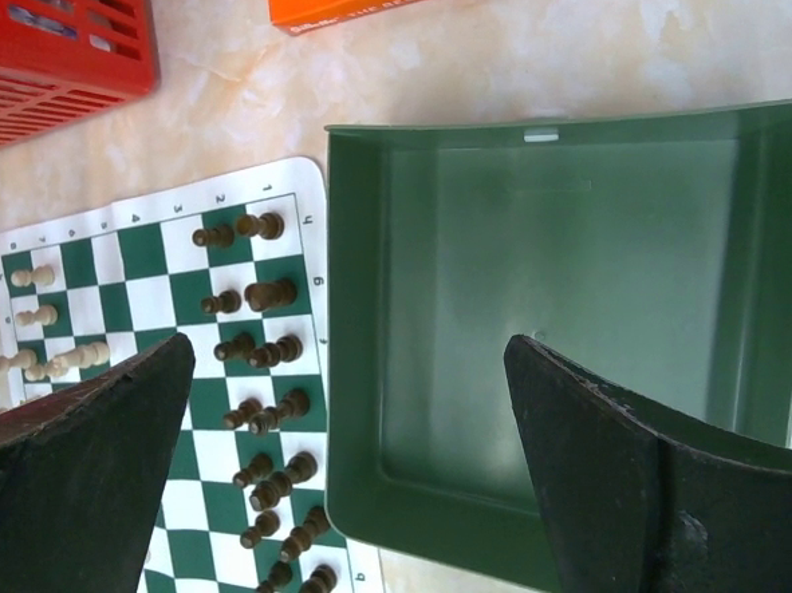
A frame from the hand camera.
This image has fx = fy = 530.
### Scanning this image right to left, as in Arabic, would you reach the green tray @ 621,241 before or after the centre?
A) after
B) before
B) before

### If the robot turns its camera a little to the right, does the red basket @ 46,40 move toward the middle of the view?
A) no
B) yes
A) no

